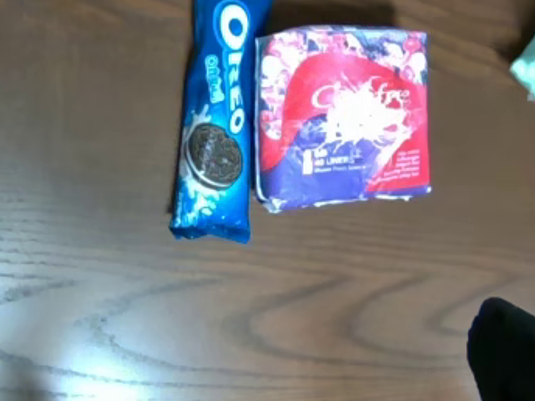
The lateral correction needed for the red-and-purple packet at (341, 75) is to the right.
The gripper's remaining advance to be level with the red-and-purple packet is 25.4 cm.
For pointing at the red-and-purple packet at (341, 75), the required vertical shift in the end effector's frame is down.
